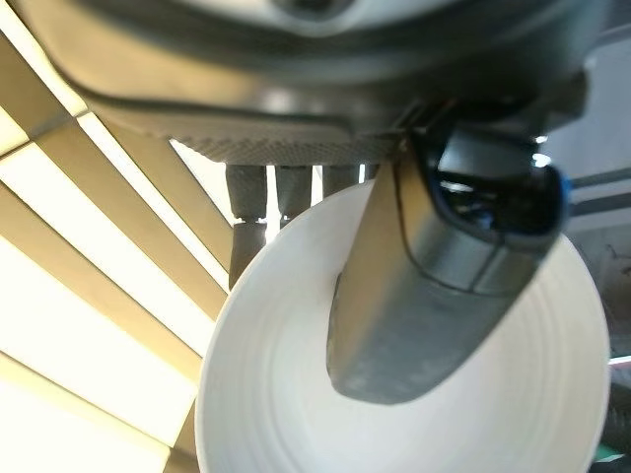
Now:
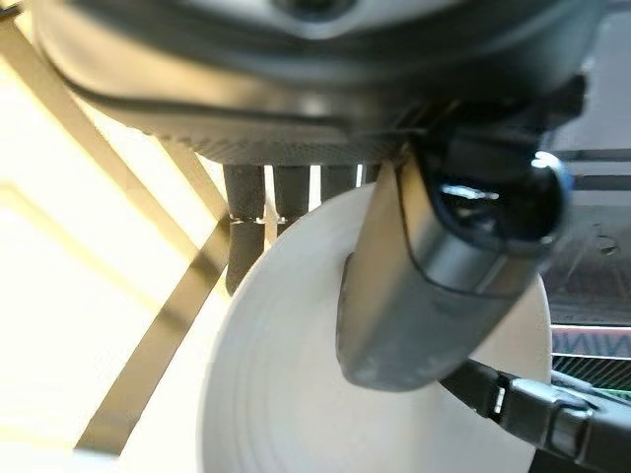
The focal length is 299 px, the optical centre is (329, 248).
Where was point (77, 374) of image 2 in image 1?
out of view
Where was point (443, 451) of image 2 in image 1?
out of view
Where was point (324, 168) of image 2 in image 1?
on the gripper
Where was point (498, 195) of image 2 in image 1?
on the gripper
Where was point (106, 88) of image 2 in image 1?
on the gripper
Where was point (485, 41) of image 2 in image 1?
on the gripper
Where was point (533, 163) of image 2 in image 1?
on the gripper
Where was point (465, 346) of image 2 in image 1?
on the gripper
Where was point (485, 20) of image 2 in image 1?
on the gripper
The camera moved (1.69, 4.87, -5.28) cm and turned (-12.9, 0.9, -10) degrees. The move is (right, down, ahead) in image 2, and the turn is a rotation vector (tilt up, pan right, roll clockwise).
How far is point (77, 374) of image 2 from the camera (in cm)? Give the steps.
Match in image 1: out of view, so can't triangulate
Depth ~ 55.9 cm
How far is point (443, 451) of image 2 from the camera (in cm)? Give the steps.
Match in image 1: out of view, so can't triangulate
Depth ~ 14.9 cm
